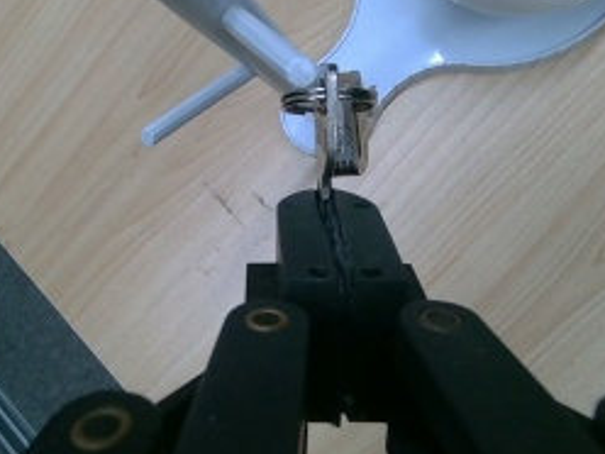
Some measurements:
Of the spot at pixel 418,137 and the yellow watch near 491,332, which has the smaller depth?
The camera can't see the yellow watch from here.
Now find how far the spot at pixel 391,201 is from the spot at pixel 47,123. A rough figure will do.
0.26 meters
Depth estimate for the peg near 272,50, please. A rough figure will do.
0.13 meters
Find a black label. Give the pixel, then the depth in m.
There isn't a black label in this view.
